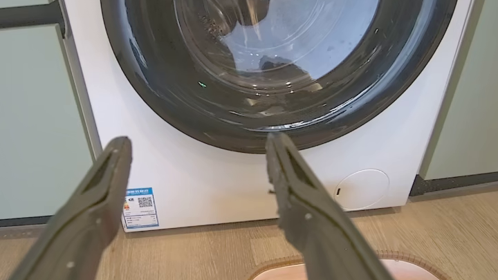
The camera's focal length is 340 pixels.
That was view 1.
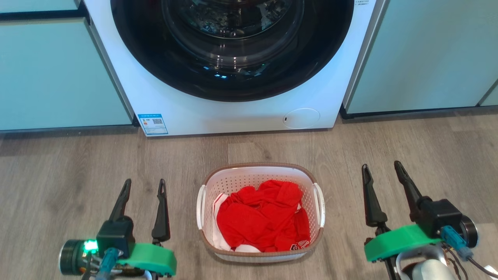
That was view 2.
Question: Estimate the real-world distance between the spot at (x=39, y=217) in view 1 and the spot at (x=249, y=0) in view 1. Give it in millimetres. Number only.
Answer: 589

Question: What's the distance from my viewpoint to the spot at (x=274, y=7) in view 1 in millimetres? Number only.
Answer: 492

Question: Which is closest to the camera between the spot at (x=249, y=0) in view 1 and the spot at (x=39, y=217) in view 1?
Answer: spot at (x=249, y=0) in view 1

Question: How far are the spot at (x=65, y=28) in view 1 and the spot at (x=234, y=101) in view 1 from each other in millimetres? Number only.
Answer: 274

